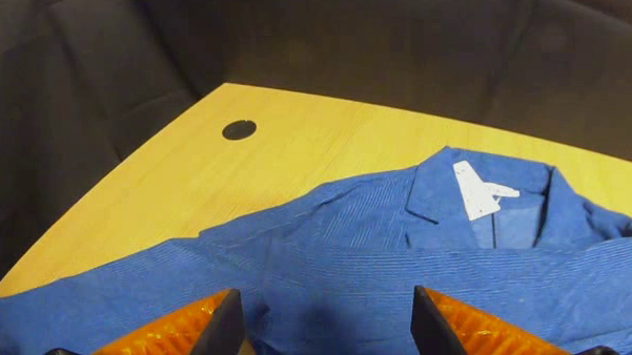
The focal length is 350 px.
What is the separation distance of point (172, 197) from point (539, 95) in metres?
0.540

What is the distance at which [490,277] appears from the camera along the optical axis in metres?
0.277

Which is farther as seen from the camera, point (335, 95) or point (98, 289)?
point (335, 95)

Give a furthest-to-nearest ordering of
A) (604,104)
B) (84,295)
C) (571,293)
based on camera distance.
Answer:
1. (604,104)
2. (84,295)
3. (571,293)

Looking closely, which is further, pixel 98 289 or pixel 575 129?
pixel 575 129

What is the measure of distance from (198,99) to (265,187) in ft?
1.369

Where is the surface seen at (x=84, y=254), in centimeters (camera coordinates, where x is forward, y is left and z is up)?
(35.6, 30.3, -11.6)

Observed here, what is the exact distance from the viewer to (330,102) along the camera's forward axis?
558mm

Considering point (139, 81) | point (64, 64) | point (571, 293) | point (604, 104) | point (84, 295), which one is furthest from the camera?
point (139, 81)

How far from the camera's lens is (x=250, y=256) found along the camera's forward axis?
316 mm

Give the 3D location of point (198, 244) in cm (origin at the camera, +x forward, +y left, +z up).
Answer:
(33.1, 12.3, -7.9)

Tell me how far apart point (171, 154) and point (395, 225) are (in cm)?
36.5

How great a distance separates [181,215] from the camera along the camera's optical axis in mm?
403

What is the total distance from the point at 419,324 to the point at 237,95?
58.3 cm

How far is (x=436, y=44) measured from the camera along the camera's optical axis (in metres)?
0.405

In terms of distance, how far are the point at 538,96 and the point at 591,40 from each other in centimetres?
12.8

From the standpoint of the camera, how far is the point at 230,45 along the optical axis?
0.546m

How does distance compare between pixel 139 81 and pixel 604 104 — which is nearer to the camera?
pixel 604 104

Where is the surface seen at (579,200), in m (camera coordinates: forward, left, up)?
(0.325, -0.327, -0.034)

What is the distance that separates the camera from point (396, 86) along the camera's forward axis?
1.608ft

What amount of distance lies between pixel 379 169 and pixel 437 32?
0.226 meters

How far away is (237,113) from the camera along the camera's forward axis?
1.858 feet

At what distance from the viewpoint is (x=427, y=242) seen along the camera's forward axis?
1.062 feet
